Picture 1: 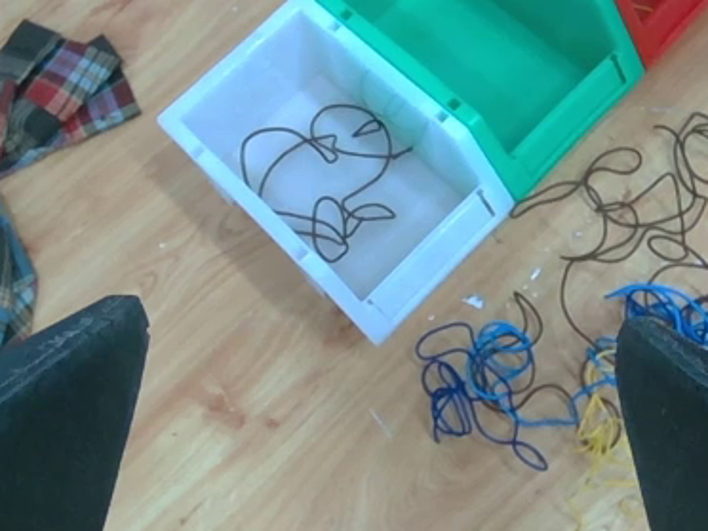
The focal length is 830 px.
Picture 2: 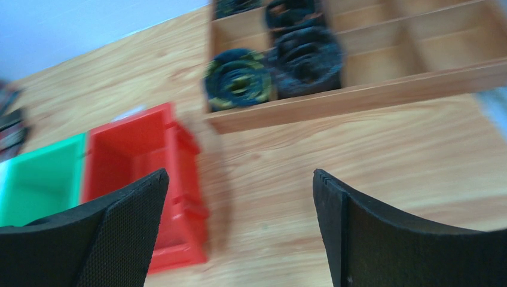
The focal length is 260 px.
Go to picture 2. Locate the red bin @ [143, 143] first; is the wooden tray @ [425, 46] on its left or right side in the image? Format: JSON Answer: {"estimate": "right"}
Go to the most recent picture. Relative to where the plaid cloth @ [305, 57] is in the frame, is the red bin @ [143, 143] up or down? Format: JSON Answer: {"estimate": "down"}
